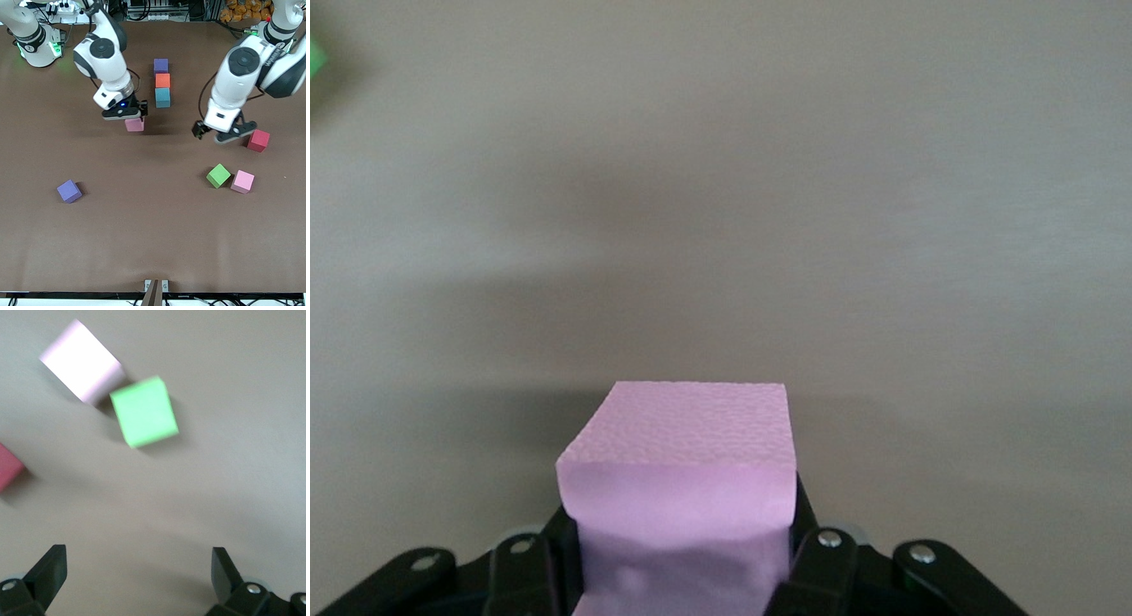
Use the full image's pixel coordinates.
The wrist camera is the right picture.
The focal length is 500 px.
- Guess how far the pink cube at (x=677, y=495) is from the lens. (Unit: cm) Digits only.
= 12.0
- What's the depth of point (x=1066, y=302) in this frame, in cm? Digits only.
= 22.4
- Length of the straight line joining the pink cube at (x=677, y=495) and point (x=1066, y=302), in cm? Digits only.
= 20.3
- Which is farther out, point (x=1084, y=503) or point (x=688, y=583)?
= point (x=1084, y=503)
- does the camera sit more than 20 cm from point (x=357, y=402)
True or false?
= true
- Which is further off, point (x=387, y=115) or point (x=835, y=32)?
= point (x=387, y=115)
- Please report the distance between the lens and point (x=1075, y=66). (Unit: cm) Digits only.
= 22.7
